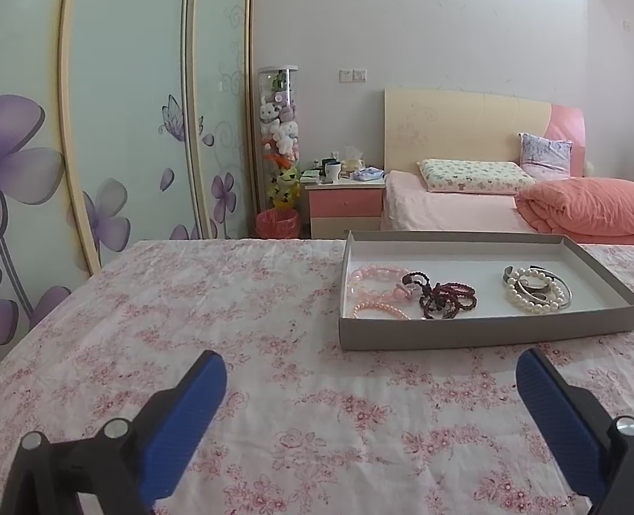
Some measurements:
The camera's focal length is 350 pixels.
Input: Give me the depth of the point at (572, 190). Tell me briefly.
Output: Approximately 1.112m.
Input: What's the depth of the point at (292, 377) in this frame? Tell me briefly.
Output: The point at (292, 377) sits about 0.278m away.
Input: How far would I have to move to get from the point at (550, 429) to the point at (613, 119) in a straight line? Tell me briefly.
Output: Somewhere around 3.039m.
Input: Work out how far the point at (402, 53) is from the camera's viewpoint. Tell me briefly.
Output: Roughly 1.954m.
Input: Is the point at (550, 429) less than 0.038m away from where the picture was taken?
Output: No.
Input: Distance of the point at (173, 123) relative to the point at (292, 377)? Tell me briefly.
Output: About 1.374m apart.
